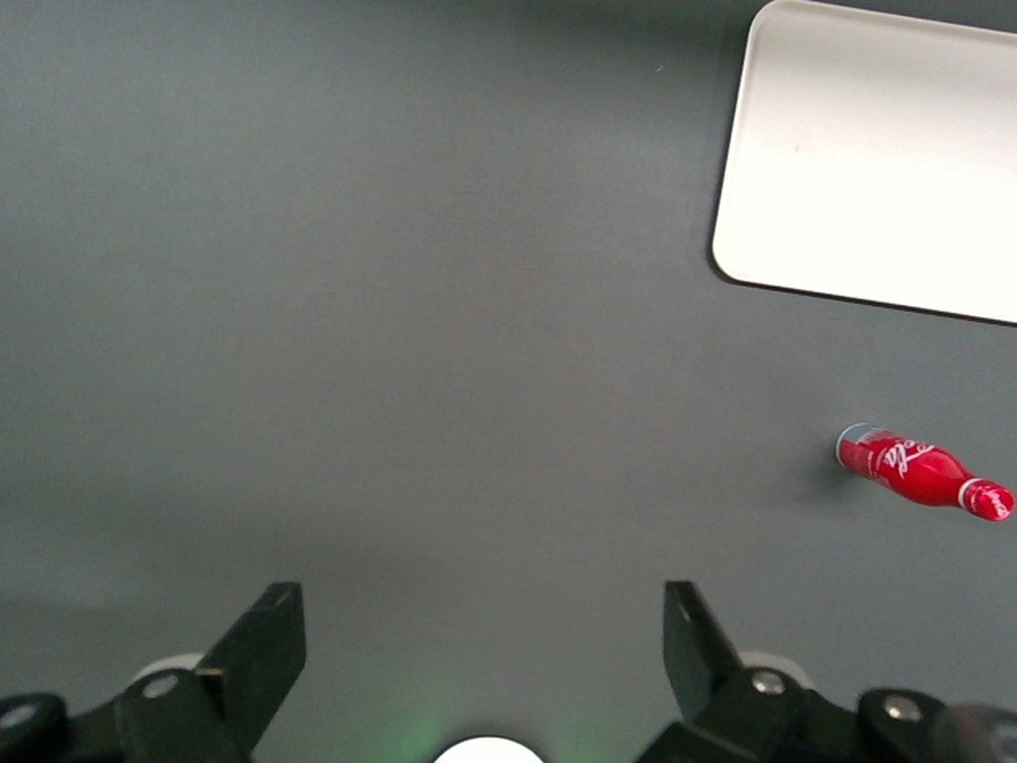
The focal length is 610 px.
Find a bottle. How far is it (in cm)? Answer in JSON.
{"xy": [916, 469], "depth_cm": 50.7}
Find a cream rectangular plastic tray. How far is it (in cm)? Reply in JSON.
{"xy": [870, 175], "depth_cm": 58.5}
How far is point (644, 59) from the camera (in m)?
0.57
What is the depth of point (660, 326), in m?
0.60
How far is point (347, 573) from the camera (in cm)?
62.6
